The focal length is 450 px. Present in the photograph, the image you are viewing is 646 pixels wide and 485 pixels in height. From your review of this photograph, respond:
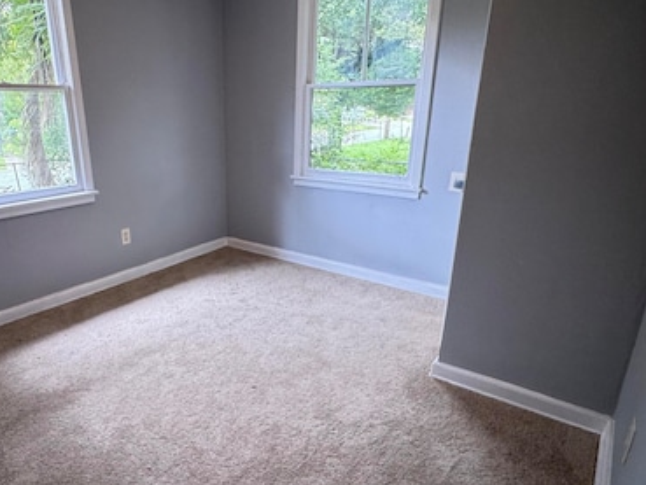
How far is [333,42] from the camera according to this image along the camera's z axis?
3.48 m

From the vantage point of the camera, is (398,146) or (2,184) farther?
(398,146)

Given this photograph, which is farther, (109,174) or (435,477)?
(109,174)

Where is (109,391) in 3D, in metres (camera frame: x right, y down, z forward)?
(-1.05, 0.73, 2.00)

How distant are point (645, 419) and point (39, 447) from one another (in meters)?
2.07

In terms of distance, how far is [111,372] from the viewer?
2148mm

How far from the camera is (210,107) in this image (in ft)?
12.6

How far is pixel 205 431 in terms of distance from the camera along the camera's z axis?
1808 millimetres

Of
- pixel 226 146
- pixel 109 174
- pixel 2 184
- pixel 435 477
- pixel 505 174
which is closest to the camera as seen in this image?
pixel 435 477

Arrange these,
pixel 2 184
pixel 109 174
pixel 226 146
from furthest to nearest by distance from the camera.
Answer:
pixel 226 146 → pixel 109 174 → pixel 2 184

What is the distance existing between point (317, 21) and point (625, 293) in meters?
2.70

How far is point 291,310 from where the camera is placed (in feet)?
9.92

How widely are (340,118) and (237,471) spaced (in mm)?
2691

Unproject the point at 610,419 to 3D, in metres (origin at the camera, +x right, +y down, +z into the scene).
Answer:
(1.15, 0.74, 2.07)

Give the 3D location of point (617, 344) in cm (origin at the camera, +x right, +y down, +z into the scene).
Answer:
(114, 42, 203)

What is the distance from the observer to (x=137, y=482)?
1.51 m

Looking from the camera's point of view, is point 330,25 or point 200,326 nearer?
point 200,326

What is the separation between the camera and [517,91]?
1.95 meters

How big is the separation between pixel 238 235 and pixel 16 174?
2068 millimetres

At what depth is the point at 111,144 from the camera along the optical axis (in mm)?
3055

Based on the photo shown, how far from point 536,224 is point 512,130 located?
0.40 m

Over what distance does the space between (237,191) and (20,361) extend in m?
2.42

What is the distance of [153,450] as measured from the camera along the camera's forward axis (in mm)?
1664
